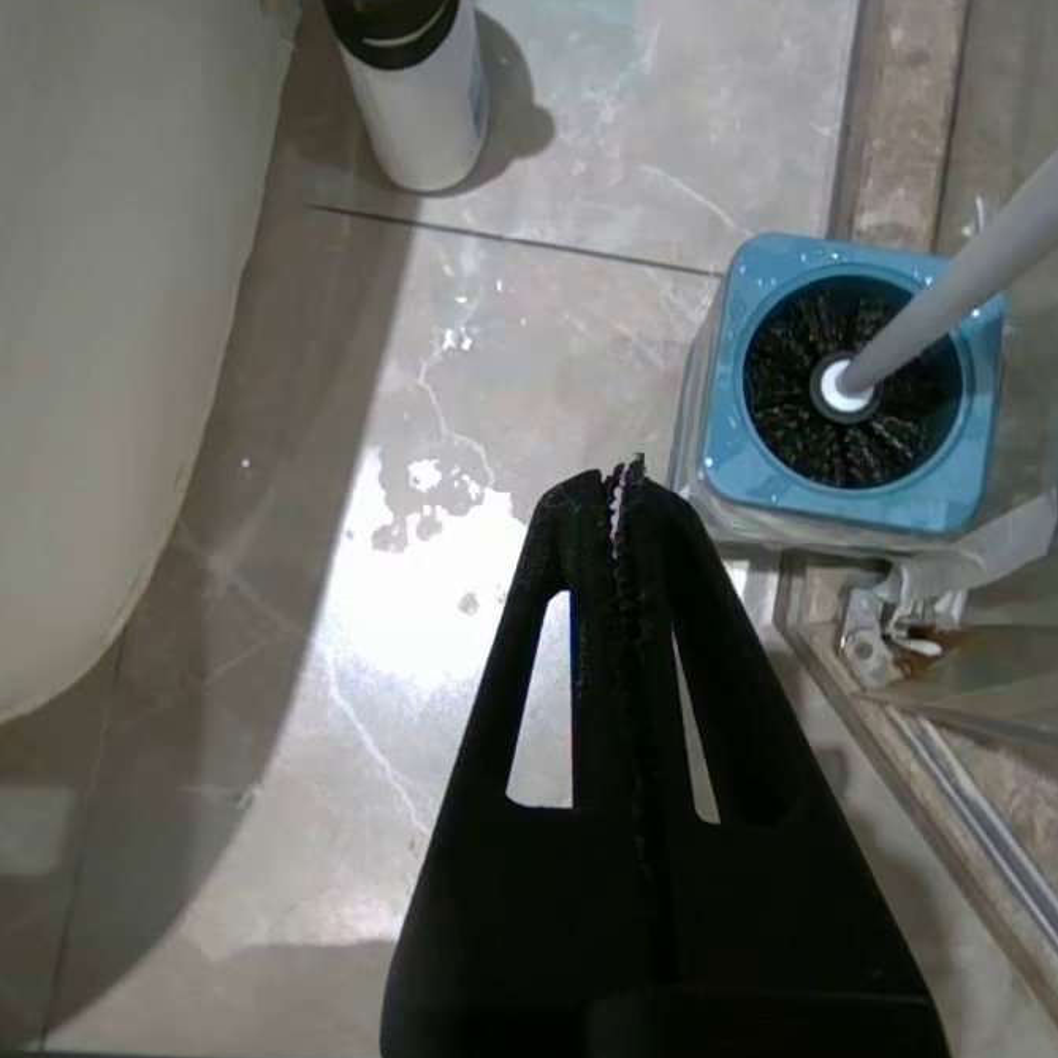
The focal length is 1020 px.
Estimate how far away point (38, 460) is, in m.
0.41
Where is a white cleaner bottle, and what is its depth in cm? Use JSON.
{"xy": [411, 51], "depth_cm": 44.0}
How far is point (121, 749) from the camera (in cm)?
55.6
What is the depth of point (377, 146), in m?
0.54
